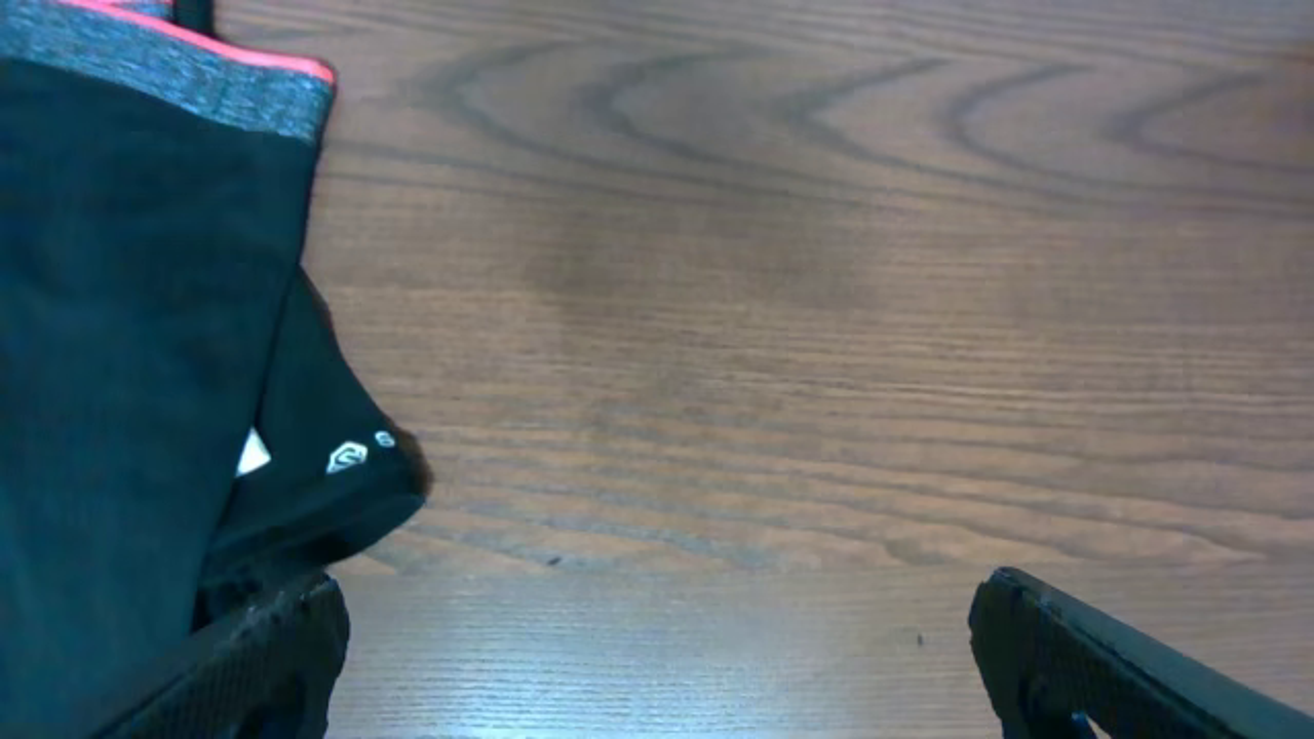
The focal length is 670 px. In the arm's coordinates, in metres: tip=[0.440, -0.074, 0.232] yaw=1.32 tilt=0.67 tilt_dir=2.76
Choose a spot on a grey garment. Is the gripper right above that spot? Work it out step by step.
Grey garment: pixel (97, 42)
Going straight down, the gripper lands at: (609, 537)
Gap right in the image ≈ -0.255 m
Gap up in the image ≈ 0.233 m
Image right, in the arm's axes = (cos(yaw), sin(yaw)) = (cos(1.32), sin(1.32)) = (0.248, 0.969)
Image up, in the arm's axes = (-sin(yaw), cos(yaw)) = (-0.969, 0.248)
Move = gap right × image right + gap up × image up = -0.255 × (0.248, 0.969) + 0.233 × (-0.969, 0.248) = (-0.289, -0.189) m
Goal = tip + move = (0.440, -0.074) + (-0.289, -0.189) = (0.151, -0.263) m
Length of the move = √((-0.289)² + (-0.189)²) = 0.345 m
Lined up (within 0.02 m)? 0.345 ≥ 0.02, so no
